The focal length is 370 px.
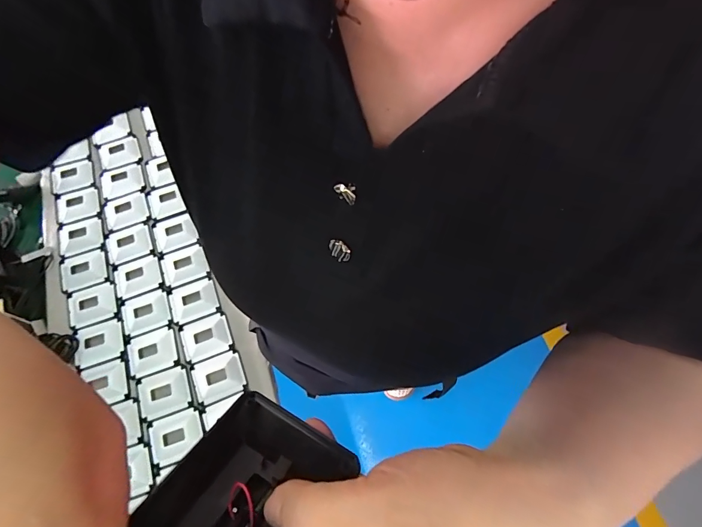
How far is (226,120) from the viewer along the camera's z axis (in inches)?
7.84

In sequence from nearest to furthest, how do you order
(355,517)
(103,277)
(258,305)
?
1. (355,517)
2. (258,305)
3. (103,277)

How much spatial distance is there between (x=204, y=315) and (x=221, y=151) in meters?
0.479

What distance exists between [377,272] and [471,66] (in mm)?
109

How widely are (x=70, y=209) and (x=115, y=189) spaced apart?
84mm

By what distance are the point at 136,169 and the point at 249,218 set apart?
64.4cm

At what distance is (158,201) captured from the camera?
703 millimetres

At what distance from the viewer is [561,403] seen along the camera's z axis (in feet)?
0.630

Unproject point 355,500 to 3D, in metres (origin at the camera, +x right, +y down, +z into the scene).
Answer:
(0.001, 0.079, 0.123)

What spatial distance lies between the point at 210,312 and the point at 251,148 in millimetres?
491

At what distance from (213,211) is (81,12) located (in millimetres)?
113

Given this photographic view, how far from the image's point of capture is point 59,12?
0.579 ft

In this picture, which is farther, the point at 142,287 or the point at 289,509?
the point at 142,287

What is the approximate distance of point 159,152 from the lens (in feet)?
2.499

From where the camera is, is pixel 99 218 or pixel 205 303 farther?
pixel 99 218

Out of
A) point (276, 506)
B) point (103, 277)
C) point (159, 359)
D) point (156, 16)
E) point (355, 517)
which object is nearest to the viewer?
point (355, 517)

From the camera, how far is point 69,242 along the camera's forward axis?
0.674m

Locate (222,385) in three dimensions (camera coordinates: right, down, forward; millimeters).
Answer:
(-202, 191, 581)

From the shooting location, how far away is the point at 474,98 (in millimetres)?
135

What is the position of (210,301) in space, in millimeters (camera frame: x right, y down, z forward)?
(-239, 64, 628)

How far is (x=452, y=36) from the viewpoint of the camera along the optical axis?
142 millimetres

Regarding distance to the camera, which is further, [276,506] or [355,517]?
[276,506]

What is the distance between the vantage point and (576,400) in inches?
7.34
